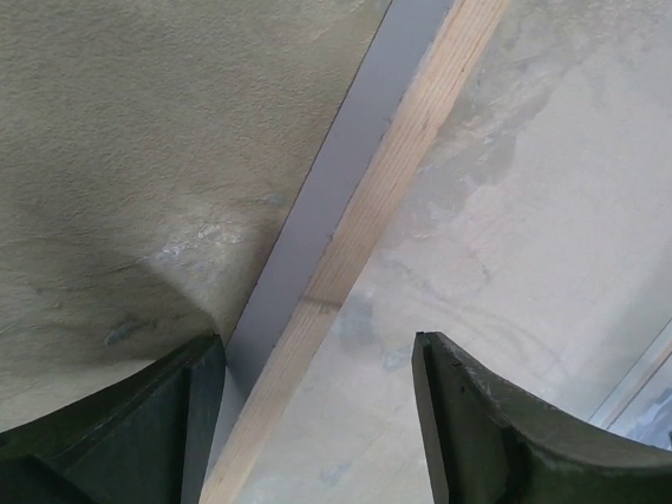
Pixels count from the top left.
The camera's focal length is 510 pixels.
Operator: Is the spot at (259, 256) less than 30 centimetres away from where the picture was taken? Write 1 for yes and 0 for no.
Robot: 1
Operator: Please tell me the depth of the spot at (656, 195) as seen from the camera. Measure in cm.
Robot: 23.2 centimetres.
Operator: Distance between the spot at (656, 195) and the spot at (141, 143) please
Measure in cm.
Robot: 22.6 centimetres.
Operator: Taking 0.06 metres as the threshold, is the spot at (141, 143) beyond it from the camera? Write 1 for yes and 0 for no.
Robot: 1
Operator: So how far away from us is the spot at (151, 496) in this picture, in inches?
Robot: 3.7 inches.
